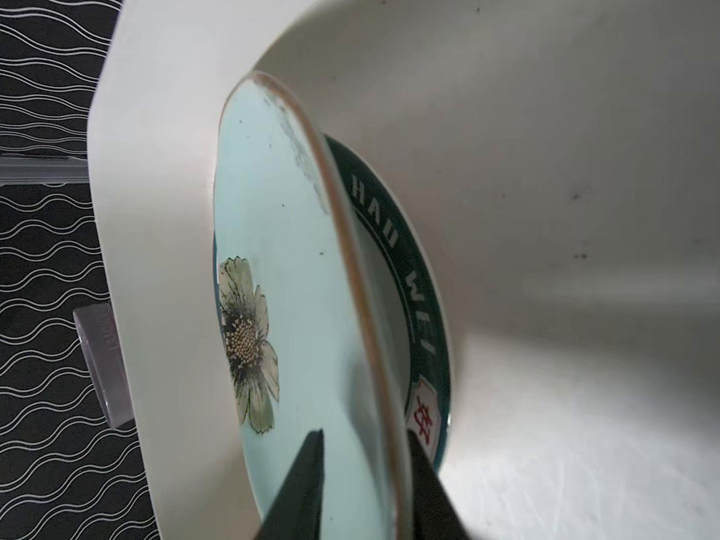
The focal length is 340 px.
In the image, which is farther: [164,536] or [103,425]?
[103,425]

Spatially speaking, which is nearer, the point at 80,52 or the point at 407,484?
the point at 407,484

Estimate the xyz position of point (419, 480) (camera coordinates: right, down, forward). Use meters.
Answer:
(0.013, 0.042, 0.075)

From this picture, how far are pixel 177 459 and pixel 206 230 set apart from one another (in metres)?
0.15

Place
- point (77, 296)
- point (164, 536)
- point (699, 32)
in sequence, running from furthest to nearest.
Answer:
1. point (77, 296)
2. point (164, 536)
3. point (699, 32)

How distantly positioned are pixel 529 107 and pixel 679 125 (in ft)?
0.11

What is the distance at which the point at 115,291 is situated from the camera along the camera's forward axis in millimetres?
215

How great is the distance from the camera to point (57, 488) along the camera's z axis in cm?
58.0

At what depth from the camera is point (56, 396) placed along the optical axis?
590 millimetres

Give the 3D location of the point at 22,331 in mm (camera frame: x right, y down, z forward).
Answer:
(-561, 94, 568)

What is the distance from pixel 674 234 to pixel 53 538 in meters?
0.87

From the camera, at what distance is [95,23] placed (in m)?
0.33

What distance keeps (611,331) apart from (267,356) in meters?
0.14

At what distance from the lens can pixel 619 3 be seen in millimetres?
75

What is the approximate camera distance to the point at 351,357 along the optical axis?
0.293 feet

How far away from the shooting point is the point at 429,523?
64 millimetres

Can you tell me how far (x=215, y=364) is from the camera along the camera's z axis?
25.3 centimetres
